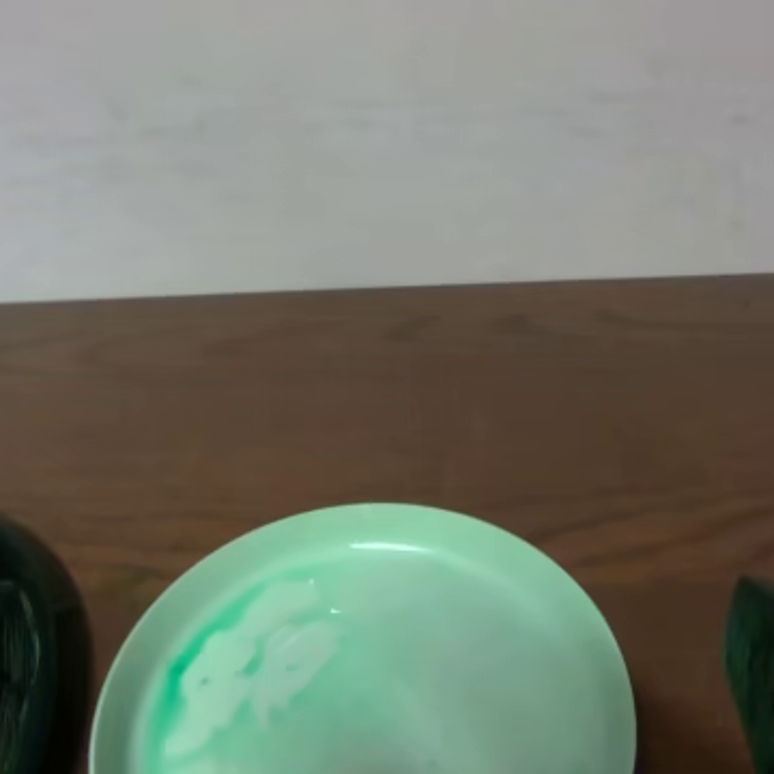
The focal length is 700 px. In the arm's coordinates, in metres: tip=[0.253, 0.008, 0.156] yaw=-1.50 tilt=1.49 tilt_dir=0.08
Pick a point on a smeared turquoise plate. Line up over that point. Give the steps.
Smeared turquoise plate: at (375, 643)
Where the gripper would land: below the image
Error right in the image ≈ -0.008 m
Error up in the image ≈ 0.129 m
Image right, in the arm's axes = (cos(yaw), sin(yaw)) = (cos(-1.50), sin(-1.50)) = (0.071, -0.997)
Image up, in the arm's axes = (-sin(yaw), cos(yaw)) = (0.997, 0.071)
Move = error right * image right + error up * image up = -0.008 * (0.071, -0.997) + 0.129 * (0.997, 0.071) = (0.128, 0.017) m
Goal = tip + move = (0.253, 0.008) + (0.128, 0.017) = (0.381, 0.025) m
Length of the move = sqrt(0.128^2 + 0.017^2) = 0.129 m
Lined up to begin with (within 0.02 m)? 0.129 >= 0.02, so no
